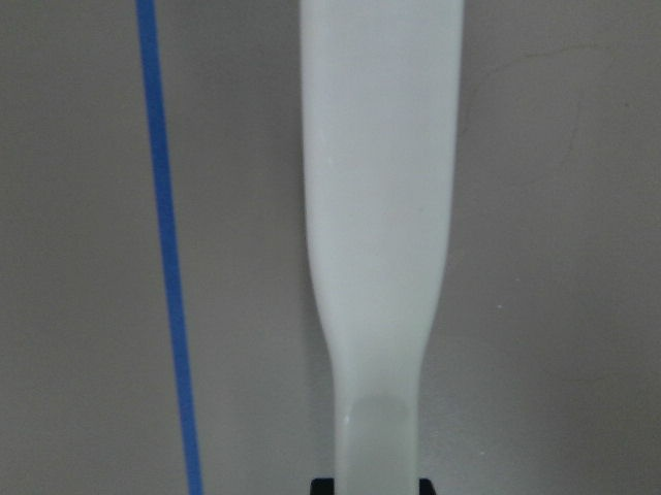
the point at (345, 321) depth (from camera)	4.6 inches
the point at (51, 418) depth (from camera)	12.7 inches
the point at (486, 394) depth (from camera)	12.2 inches
the point at (227, 25) depth (from camera)	10.2 inches
the point at (52, 325) depth (from camera)	12.0 inches
the point at (590, 328) depth (from camera)	11.7 inches
